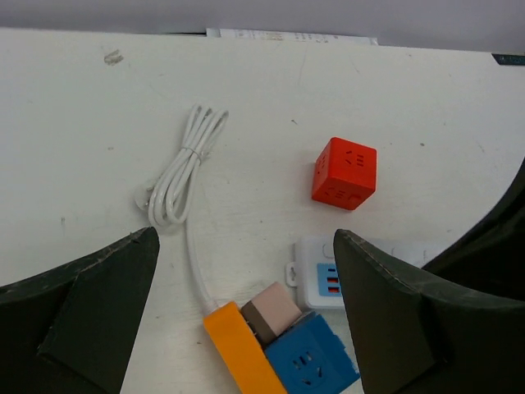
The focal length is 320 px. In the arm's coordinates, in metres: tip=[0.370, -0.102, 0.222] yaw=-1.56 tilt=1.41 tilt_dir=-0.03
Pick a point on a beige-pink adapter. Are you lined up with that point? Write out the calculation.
Beige-pink adapter: at (272, 312)
Where the gripper would land, going straight down: (207, 315)
Gap right in the image ≈ 0.056 m
Gap up in the image ≈ -0.002 m
Image right, in the arm's axes = (cos(yaw), sin(yaw)) = (cos(-1.56), sin(-1.56)) = (0.011, -1.000)
Image up, in the arm's axes = (-sin(yaw), cos(yaw)) = (1.000, 0.011)
Move = gap right · image right + gap up · image up = 0.056 · (0.011, -1.000) + (-0.002) · (1.000, 0.011) = (-0.001, -0.056) m
Goal = tip + move = (0.370, -0.102) + (-0.001, -0.056) = (0.369, -0.158) m
Distance to move = √((-0.001)² + (-0.056)²) = 0.056 m
Lined up (within 0.02 m)? 0.056 ≥ 0.02, so no
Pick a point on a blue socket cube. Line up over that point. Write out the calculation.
Blue socket cube: at (312, 361)
Where the gripper would land, going straight down: (207, 315)
Gap right in the image ≈ 0.083 m
Gap up in the image ≈ -0.044 m
Image right, in the arm's axes = (cos(yaw), sin(yaw)) = (cos(-1.56), sin(-1.56)) = (0.011, -1.000)
Image up, in the arm's axes = (-sin(yaw), cos(yaw)) = (1.000, 0.011)
Move = gap right · image right + gap up · image up = 0.083 · (0.011, -1.000) + (-0.044) · (1.000, 0.011) = (-0.043, -0.083) m
Goal = tip + move = (0.370, -0.102) + (-0.043, -0.083) = (0.327, -0.185) m
Distance to move = √((-0.043)² + (-0.083)²) = 0.093 m
Lined up already (within 0.02 m)? 0.093 ≥ 0.02, so no
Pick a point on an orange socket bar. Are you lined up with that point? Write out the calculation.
Orange socket bar: at (238, 353)
Where the gripper would land, going straight down: (207, 315)
Gap right in the image ≈ 0.024 m
Gap up in the image ≈ -0.038 m
Image right, in the arm's axes = (cos(yaw), sin(yaw)) = (cos(-1.56), sin(-1.56)) = (0.011, -1.000)
Image up, in the arm's axes = (-sin(yaw), cos(yaw)) = (1.000, 0.011)
Move = gap right · image right + gap up · image up = 0.024 · (0.011, -1.000) + (-0.038) · (1.000, 0.011) = (-0.038, -0.024) m
Goal = tip + move = (0.370, -0.102) + (-0.038, -0.024) = (0.332, -0.126) m
Distance to move = √((-0.038)² + (-0.024)²) = 0.045 m
Lined up (within 0.02 m)? 0.045 ≥ 0.02, so no
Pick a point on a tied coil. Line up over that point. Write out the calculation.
Tied coil: at (182, 168)
Where the gripper would land, going straight down: (207, 315)
Gap right in the image ≈ -0.042 m
Gap up in the image ≈ 0.145 m
Image right, in the arm's axes = (cos(yaw), sin(yaw)) = (cos(-1.56), sin(-1.56)) = (0.011, -1.000)
Image up, in the arm's axes = (-sin(yaw), cos(yaw)) = (1.000, 0.011)
Move = gap right · image right + gap up · image up = -0.042 · (0.011, -1.000) + 0.145 · (1.000, 0.011) = (0.145, 0.044) m
Goal = tip + move = (0.370, -0.102) + (0.145, 0.044) = (0.515, -0.058) m
Distance to move = √(0.145² + 0.044²) = 0.152 m
Lined up already (within 0.02 m)? 0.152 ≥ 0.02, so no
